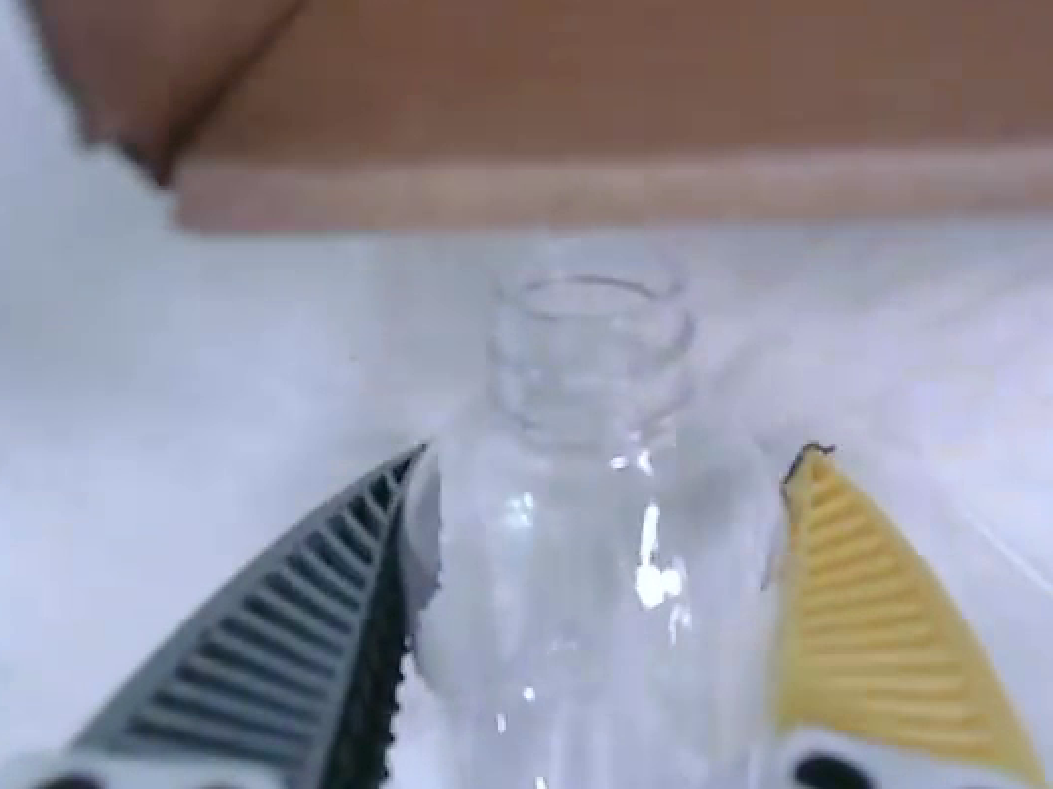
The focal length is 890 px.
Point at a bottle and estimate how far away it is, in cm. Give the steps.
Position in the image: (528, 516)
Endpoints: (403, 524), (784, 524)
Apparent span = 784 − 403 = 381 px
True span ≈ 4.6 cm
Depth = focal length × true span / apparent span = 890 × 4.6 / 381 = 10.7 cm
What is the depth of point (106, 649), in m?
0.152
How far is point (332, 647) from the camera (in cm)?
9.0
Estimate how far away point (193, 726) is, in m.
0.079
